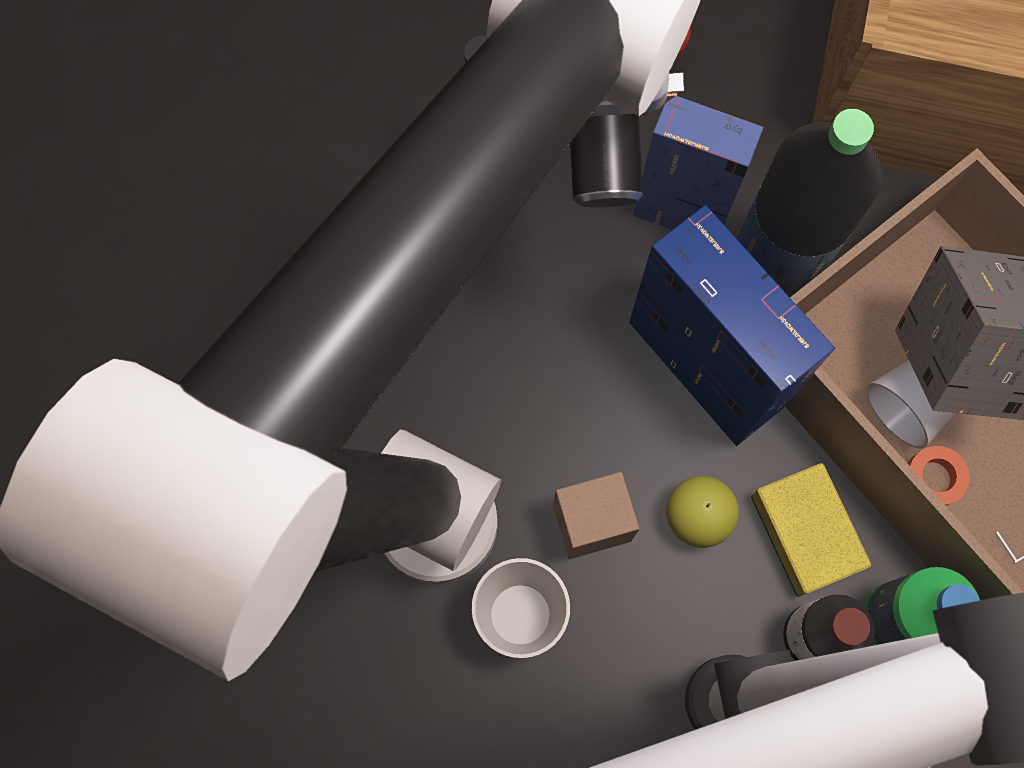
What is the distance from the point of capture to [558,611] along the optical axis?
1.10m

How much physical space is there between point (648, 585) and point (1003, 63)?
0.55 m

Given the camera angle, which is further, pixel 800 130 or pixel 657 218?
pixel 657 218

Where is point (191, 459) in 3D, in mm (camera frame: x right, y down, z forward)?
(-110, 26, 427)

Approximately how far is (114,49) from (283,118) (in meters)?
0.20

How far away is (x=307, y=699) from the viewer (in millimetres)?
1128

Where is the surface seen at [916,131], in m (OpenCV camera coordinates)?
(0.385, -0.240, 1.187)

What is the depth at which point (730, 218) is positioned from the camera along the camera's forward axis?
1249 millimetres

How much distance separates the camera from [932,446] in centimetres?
116.6

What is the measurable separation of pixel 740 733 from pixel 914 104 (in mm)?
768

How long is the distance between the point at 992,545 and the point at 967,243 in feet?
0.98

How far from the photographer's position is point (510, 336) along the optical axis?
121.7 cm

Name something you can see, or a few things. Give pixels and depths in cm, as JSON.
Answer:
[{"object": "cup", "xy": [520, 608], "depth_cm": 114.5}]

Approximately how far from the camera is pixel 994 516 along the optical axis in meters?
1.17

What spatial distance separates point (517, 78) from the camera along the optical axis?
0.59 m

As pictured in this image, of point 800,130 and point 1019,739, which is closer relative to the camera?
point 1019,739

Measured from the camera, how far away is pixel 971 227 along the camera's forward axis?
47.79 inches

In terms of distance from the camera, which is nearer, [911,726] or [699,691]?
[911,726]
